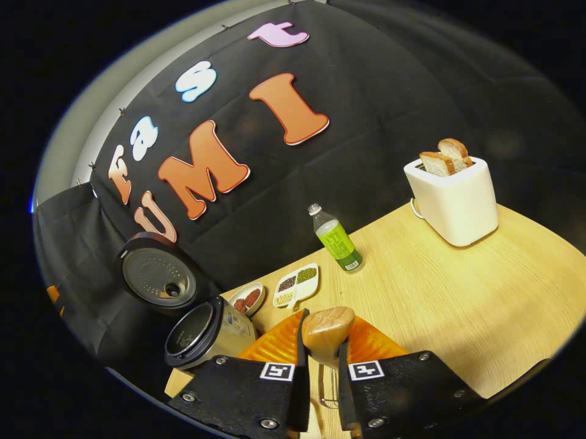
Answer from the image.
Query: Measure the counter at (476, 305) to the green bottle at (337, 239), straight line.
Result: The distance from the counter at (476, 305) to the green bottle at (337, 239) is 31.2 cm.
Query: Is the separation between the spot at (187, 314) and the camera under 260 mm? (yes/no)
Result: no
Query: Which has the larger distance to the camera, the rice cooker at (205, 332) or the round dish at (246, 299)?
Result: Out of the rice cooker at (205, 332) and the round dish at (246, 299), the one further from the camera is the round dish.
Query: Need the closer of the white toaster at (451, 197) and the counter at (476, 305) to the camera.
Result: Of the white toaster at (451, 197) and the counter at (476, 305), the one in front from the camera's view is the counter.
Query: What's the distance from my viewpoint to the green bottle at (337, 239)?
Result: Looking through the camera, the green bottle at (337, 239) is about 41.0 cm away.
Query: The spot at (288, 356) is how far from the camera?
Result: The distance between the lens and the spot at (288, 356) is 7.7 cm.
